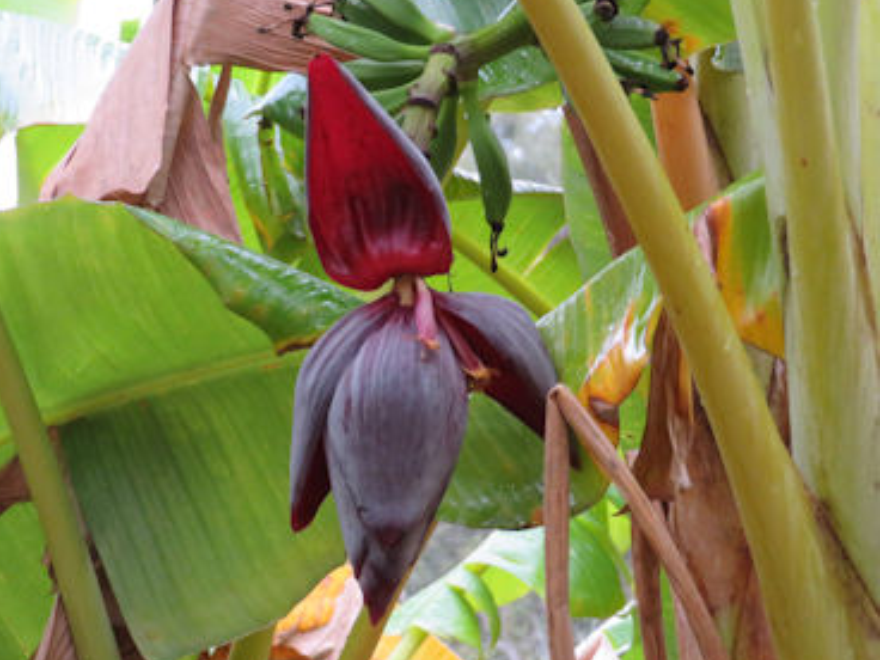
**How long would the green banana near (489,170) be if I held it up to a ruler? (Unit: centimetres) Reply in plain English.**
The length of the green banana near (489,170) is about 10.0 cm.

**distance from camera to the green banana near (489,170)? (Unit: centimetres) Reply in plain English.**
The distance between the camera and the green banana near (489,170) comes out to 100.0 cm.

